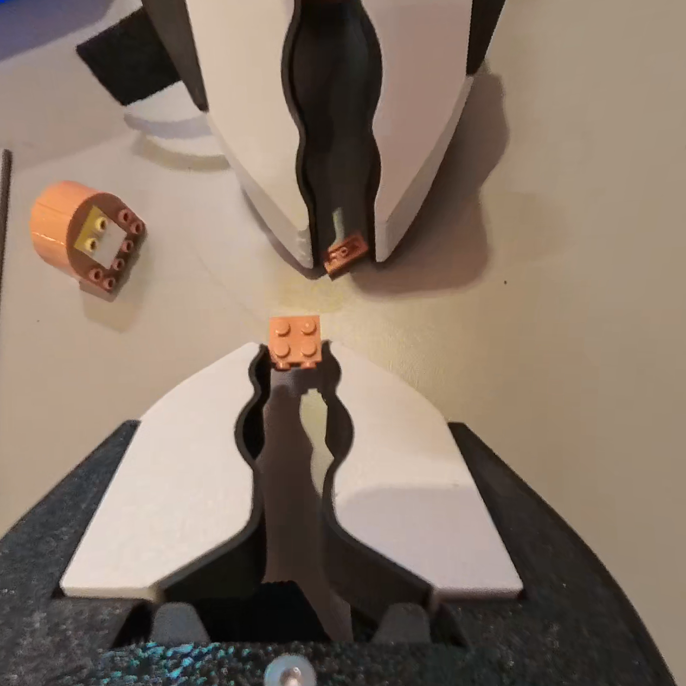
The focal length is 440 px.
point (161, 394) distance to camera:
15.4 cm
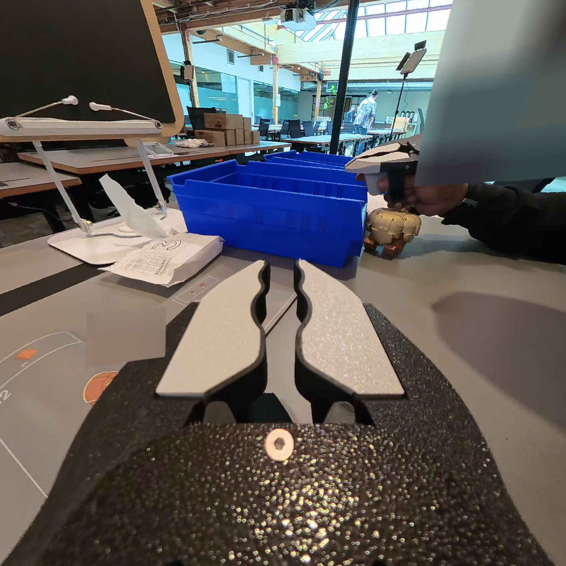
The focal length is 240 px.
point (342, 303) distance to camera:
9.4 cm
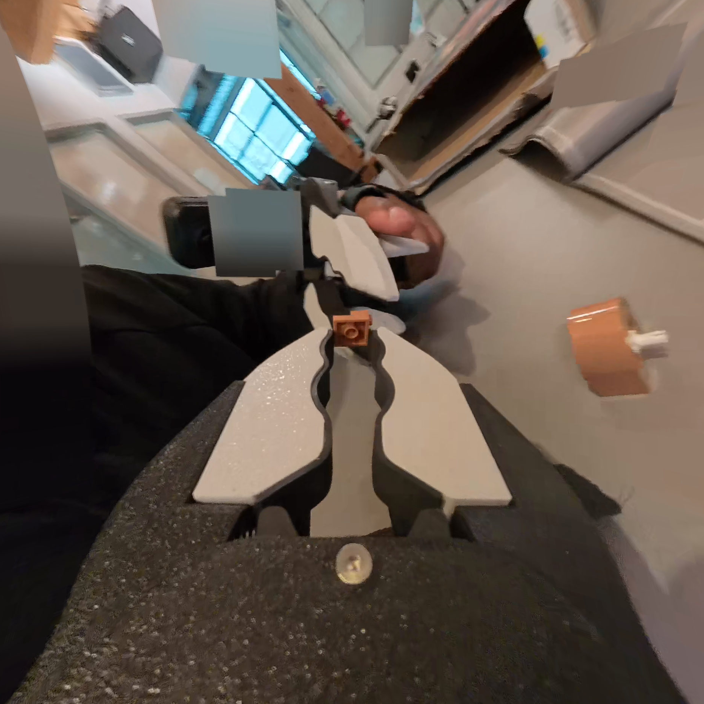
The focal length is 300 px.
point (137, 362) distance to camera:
30.2 cm
